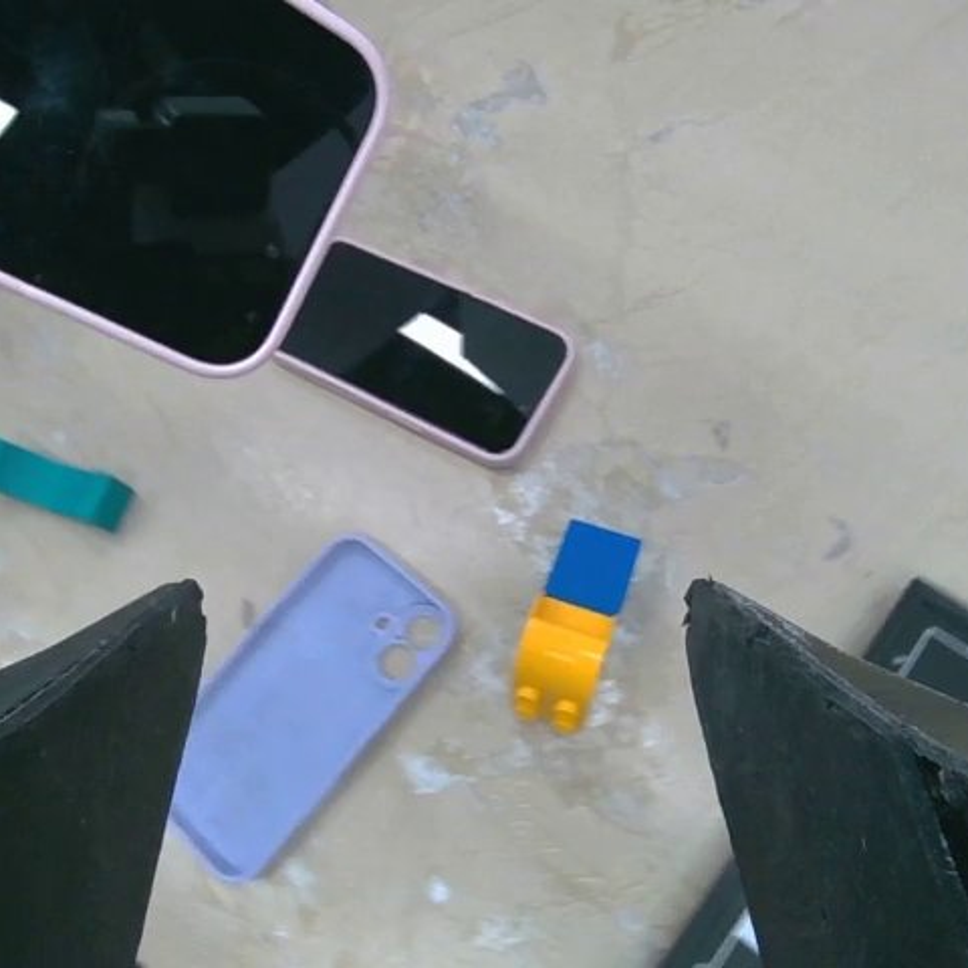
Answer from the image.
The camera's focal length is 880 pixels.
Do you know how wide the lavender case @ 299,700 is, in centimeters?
7.5 centimeters.
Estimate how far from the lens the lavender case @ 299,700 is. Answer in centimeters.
39.6 centimeters.
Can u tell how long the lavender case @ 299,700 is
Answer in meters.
0.151 meters.
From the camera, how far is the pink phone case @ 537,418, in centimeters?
41.1 centimeters.
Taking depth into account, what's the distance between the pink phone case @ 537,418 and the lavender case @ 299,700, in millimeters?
169 millimeters.
